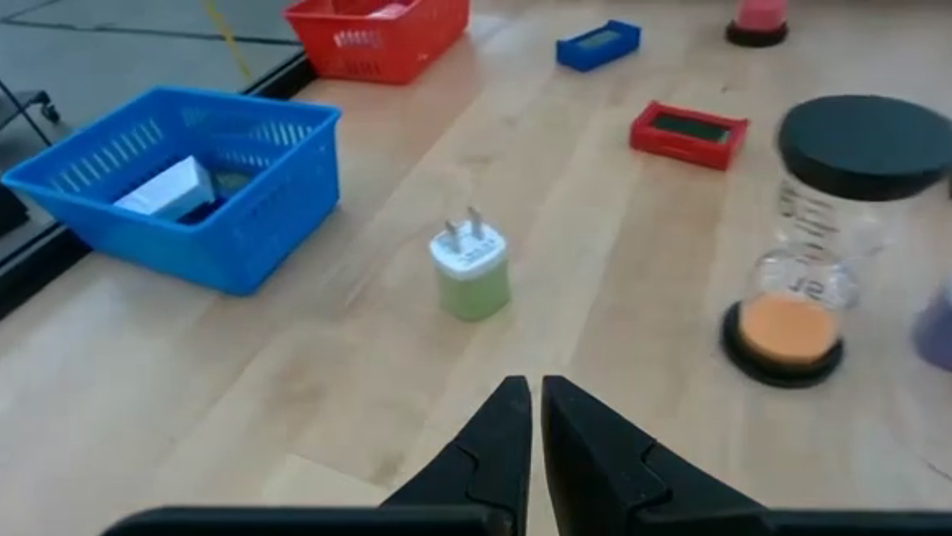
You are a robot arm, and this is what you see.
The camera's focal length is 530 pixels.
Splitting the image with a vertical line between the green-and-white charger and the black-topped hourglass, is the black-topped hourglass in the right or left part?
right
A guess about which side of the green-and-white charger the black-topped hourglass is on turned out incorrect. Which side was guessed, right or left?
left
